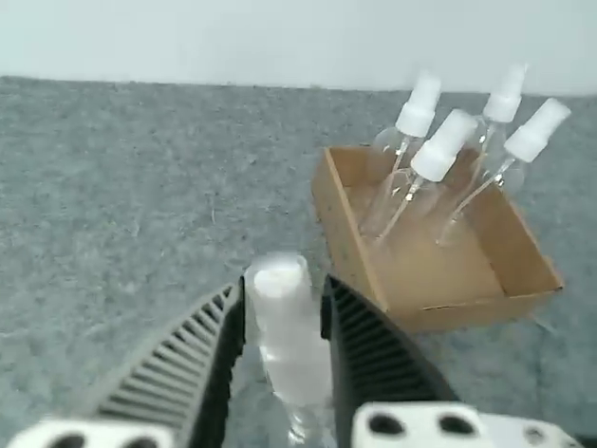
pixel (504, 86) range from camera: 362 mm
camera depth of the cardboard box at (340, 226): 339 mm
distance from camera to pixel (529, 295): 318 mm
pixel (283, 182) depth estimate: 401 mm
